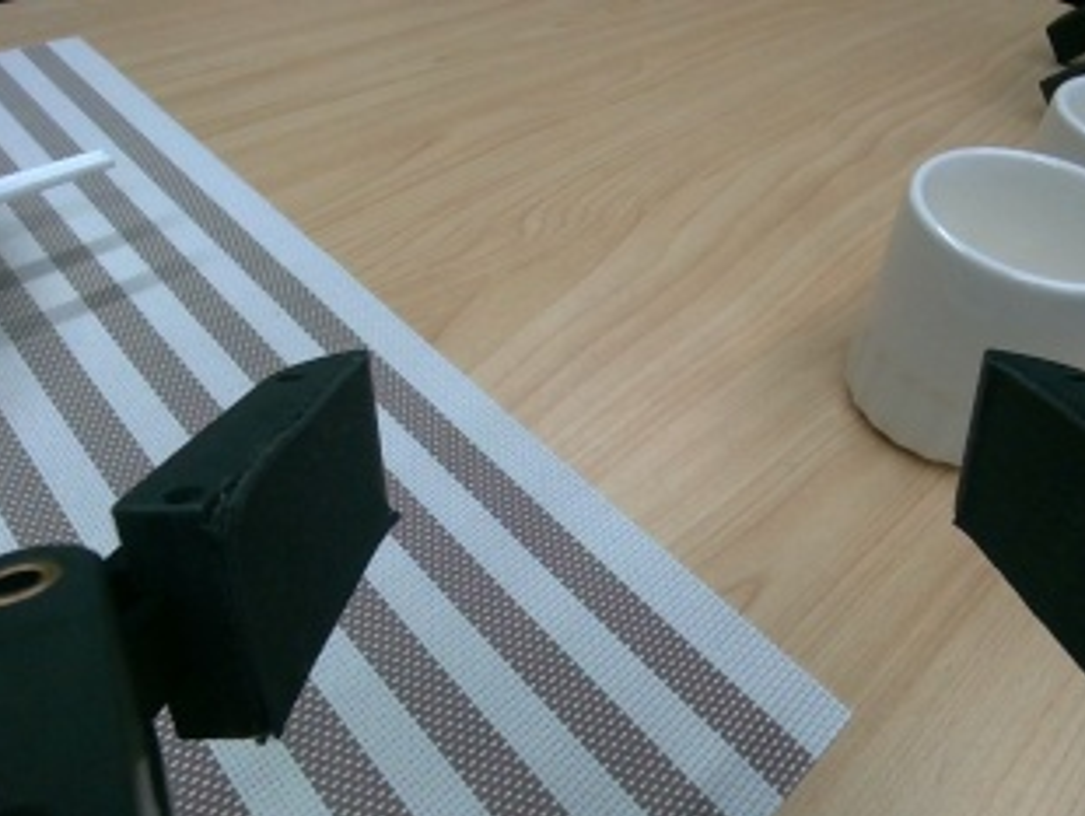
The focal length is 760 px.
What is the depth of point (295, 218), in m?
0.282
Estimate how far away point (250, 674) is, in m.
0.071
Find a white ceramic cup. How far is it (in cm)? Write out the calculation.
Location: (1030, 250)
Opposite edges: (925, 456), (1070, 165)
Apparent span = √((1070 − 925)² + (456 − 165)²) = 325 px
Physical span ≈ 8.7 cm
Depth = focal length × physical span ÷ apparent span = 760 × 8.7 ÷ 325 = 20.3 cm
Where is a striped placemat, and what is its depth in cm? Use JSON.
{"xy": [551, 698], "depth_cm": 16.9}
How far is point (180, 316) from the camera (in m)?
0.243
